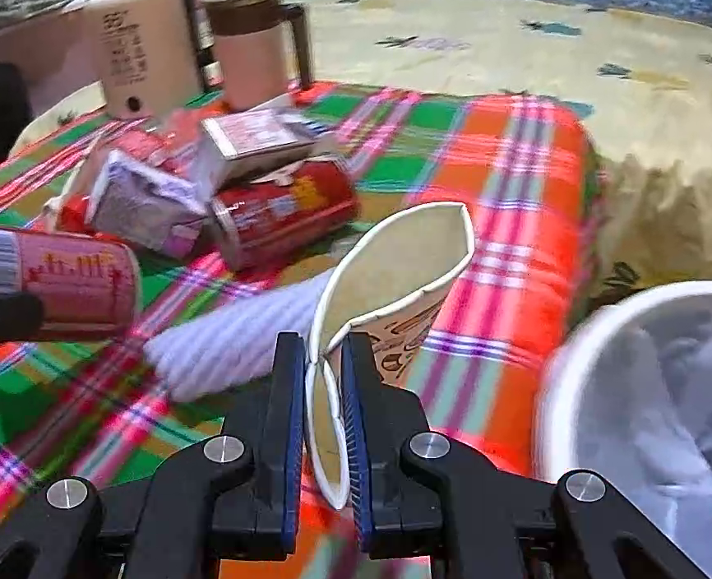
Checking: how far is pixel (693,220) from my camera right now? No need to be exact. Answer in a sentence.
The camera is separated from pixel (693,220) by 54 cm.

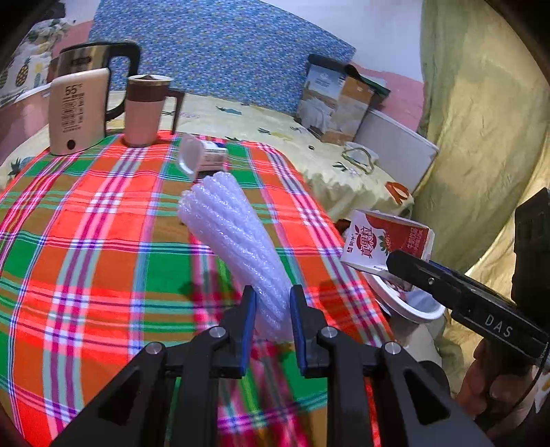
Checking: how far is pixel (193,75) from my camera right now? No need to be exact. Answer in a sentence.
The camera is separated from pixel (193,75) by 99 cm.

